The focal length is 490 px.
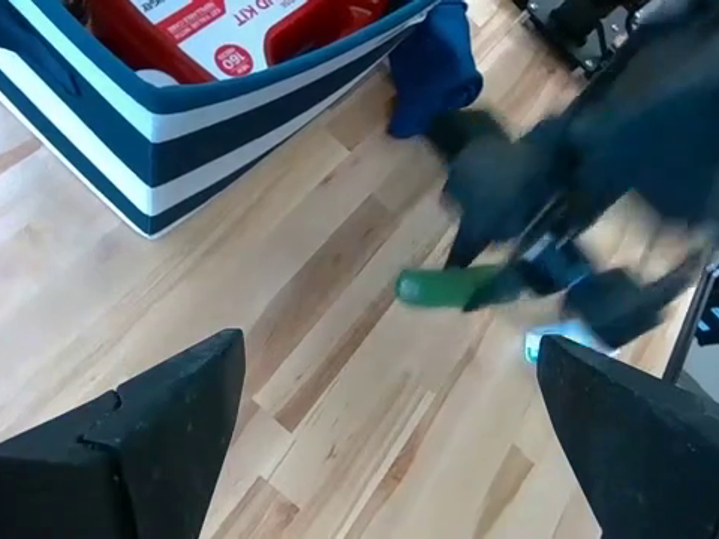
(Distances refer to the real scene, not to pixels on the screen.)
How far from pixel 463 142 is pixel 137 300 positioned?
0.28m

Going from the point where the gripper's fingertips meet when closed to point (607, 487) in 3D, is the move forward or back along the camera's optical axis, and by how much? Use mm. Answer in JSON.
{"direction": "back", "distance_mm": 26}

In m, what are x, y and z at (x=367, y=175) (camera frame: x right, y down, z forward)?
(0.008, -0.097, 0.505)

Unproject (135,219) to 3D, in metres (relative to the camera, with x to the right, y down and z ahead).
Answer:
(-0.167, -0.037, 0.360)

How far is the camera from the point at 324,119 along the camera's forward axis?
0.50 meters

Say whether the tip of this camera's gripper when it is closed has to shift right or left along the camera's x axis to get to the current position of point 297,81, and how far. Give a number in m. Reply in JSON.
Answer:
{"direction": "left", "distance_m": 0.038}

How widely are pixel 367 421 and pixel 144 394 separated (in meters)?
0.38

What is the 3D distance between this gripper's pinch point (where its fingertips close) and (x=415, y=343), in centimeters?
36.8

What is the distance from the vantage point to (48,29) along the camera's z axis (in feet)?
0.58

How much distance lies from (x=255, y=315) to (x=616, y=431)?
366mm

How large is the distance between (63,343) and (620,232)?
0.63 metres

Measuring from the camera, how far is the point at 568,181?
0.25 meters

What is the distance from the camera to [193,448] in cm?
8.1

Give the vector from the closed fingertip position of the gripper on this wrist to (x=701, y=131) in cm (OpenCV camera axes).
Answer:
(11.2, -6.9, 6.2)

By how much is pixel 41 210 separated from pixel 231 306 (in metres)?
0.17

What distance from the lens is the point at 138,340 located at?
1.249ft

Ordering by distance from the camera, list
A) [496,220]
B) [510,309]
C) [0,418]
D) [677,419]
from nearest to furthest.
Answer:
1. [677,419]
2. [496,220]
3. [0,418]
4. [510,309]

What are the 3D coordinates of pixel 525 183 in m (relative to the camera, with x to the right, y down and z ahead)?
(0.081, -0.042, 0.239)

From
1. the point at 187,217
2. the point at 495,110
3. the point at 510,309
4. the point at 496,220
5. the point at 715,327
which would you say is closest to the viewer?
the point at 496,220

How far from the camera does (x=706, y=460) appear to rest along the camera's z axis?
0.206 ft

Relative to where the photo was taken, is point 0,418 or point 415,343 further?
point 415,343

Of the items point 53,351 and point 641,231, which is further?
point 641,231

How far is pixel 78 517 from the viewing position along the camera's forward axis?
0.174 ft

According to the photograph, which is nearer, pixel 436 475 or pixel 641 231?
pixel 436 475

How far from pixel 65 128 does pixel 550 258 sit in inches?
12.06

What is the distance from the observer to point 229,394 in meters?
0.10

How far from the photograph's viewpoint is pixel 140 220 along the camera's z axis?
357 millimetres
